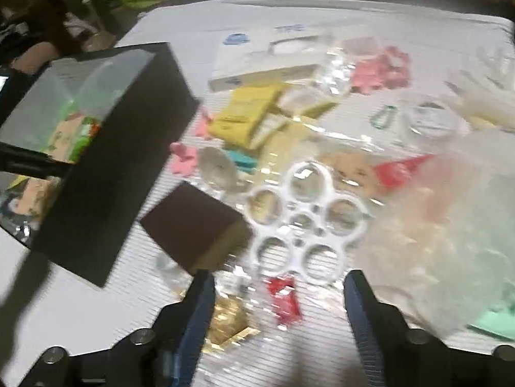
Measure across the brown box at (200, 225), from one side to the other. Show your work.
Real span: about 7.0 cm
Edges: (169, 257), (223, 203)
Apparent span = sqrt((223 - 169)^2 + (257 - 203)^2) = 76 px
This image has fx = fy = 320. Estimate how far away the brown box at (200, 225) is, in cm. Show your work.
Distance = focal length * real span / apparent span = 320 * 7.0 / 76 = 29.5 cm
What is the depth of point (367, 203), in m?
0.28
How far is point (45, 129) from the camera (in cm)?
47.4
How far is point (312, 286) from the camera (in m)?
0.28
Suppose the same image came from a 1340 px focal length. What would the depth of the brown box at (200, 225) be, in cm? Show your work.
Distance = focal length * real span / apparent span = 1340 * 7.0 / 76 = 123.4 cm
